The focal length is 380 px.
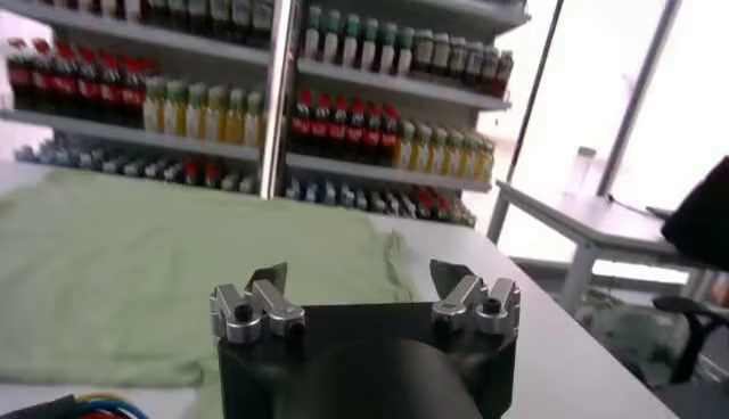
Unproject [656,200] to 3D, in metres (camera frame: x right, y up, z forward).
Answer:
(1.967, 0.090, 2.558)

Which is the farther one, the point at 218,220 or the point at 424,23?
the point at 424,23

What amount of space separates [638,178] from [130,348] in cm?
295.5

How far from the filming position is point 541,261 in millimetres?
2558

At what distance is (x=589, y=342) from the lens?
0.476 m

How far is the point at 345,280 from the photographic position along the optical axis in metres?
0.495

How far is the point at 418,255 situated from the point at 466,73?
1167 mm

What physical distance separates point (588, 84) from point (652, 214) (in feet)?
3.686

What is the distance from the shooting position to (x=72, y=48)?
4.416 feet

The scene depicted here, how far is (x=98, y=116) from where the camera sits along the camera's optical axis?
1.354 metres

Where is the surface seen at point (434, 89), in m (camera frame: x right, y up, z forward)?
(0.261, 0.494, 1.496)

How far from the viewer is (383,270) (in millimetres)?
546

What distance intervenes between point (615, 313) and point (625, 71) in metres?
1.558

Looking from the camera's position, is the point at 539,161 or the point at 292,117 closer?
the point at 292,117

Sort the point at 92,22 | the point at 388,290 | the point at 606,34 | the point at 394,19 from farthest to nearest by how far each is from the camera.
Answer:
the point at 606,34 → the point at 394,19 → the point at 92,22 → the point at 388,290

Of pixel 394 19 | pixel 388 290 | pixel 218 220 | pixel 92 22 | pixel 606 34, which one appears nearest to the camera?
pixel 388 290

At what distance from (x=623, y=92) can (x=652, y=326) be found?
1498 mm

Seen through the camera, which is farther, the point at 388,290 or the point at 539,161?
the point at 539,161

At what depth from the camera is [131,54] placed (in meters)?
1.567

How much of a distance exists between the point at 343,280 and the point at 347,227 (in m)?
0.190

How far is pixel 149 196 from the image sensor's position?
2.001ft

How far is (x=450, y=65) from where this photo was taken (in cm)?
151.7

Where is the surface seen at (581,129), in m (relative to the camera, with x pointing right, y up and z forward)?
(1.295, 0.517, 2.286)
